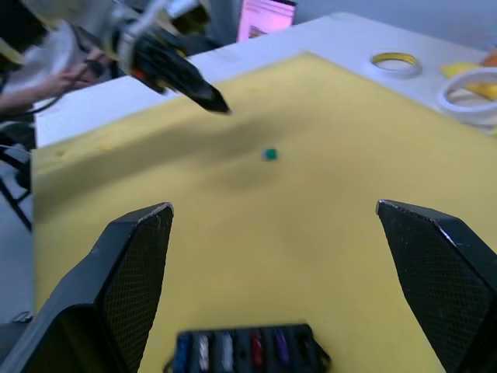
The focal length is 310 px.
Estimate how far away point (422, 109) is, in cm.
42.2
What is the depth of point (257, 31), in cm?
118.4
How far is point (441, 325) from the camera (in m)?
0.070
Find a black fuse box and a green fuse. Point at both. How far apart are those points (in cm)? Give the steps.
Black fuse box: at (269, 349), depth ≈ 19.1 cm
Green fuse: at (269, 155), depth ≈ 36.3 cm
Offset across the image ≈ 13.9 cm
Depth offset = 36.3 − 19.1 = 17.2 cm
Distance = √(offset across the image² + depth offset²) = √(13.9² + 17.2²) = 22.1 cm
